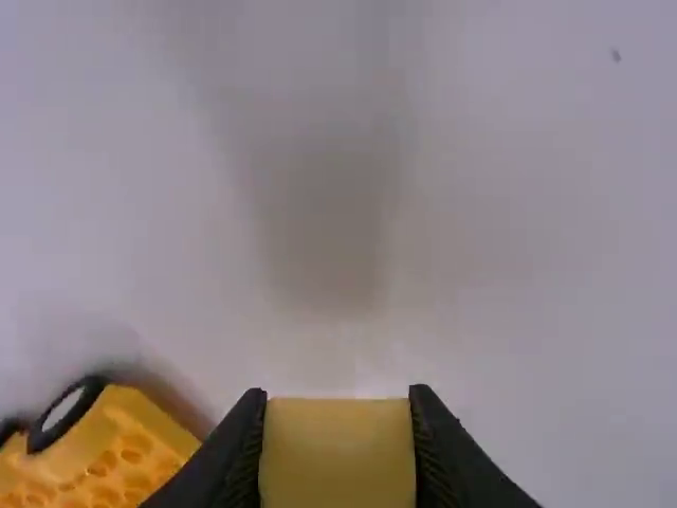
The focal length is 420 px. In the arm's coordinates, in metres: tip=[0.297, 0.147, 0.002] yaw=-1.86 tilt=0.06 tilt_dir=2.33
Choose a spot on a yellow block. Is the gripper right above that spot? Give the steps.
Yellow block: at (339, 456)
Spot straight below the gripper: (342, 411)
Offset right in the picture ≈ 0.000 m
Offset up in the picture ≈ 0.001 m
Picture right, in the arm's axes = (cos(yaw), sin(yaw)) = (cos(-1.86), sin(-1.86)) = (-0.285, -0.958)
Picture up, in the arm's axes = (-sin(yaw), cos(yaw)) = (0.958, -0.285)
Move = offset right × picture right + offset up × picture up = 0.000 × (-0.285, -0.958) + 0.001 × (0.958, -0.285) = (0.001, 0.000) m
New position = tip + move = (0.297, 0.147) + (0.001, 0.000) = (0.298, 0.147) m
Length of the move = √(0.001² + 0.000²) = 0.001 m
Lined up (within 0.02 m)? 0.001 < 0.02, so yes
